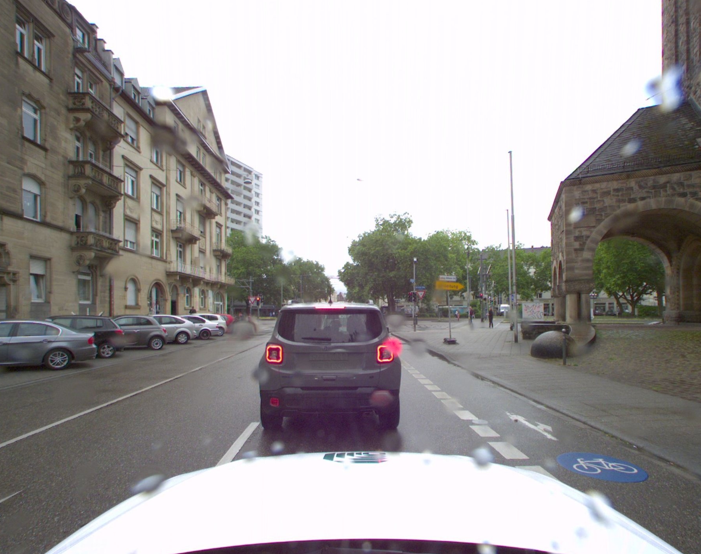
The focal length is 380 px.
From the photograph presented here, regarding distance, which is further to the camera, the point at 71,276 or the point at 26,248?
the point at 71,276

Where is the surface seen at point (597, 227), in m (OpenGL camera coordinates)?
(10.23, 1.98, -16.04)

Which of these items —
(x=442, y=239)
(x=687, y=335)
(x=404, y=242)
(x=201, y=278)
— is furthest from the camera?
(x=442, y=239)

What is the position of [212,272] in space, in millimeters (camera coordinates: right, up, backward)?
(-14934, 322, -41037)

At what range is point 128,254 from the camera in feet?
83.3

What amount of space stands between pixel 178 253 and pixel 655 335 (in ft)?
110

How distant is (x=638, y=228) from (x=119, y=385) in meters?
23.4

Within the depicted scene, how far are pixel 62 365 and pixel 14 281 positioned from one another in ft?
29.6

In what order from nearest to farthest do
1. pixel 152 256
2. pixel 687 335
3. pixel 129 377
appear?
pixel 129 377 → pixel 687 335 → pixel 152 256

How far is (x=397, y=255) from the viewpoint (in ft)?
229

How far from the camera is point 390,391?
4.47 meters

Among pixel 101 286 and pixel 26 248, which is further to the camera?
pixel 101 286

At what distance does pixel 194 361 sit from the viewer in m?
12.6

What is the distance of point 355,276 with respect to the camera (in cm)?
7521

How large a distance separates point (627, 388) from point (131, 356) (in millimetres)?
15338

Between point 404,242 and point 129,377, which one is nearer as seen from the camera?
point 129,377

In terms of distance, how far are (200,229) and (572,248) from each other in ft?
110

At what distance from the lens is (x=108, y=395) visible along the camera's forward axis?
7.08 metres

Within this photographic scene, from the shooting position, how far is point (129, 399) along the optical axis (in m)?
6.72

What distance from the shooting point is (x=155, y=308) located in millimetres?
29557

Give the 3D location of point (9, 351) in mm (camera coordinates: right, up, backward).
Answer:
(-9100, -1972, -9973)

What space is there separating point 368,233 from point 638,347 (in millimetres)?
64690

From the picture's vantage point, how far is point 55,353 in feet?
35.0
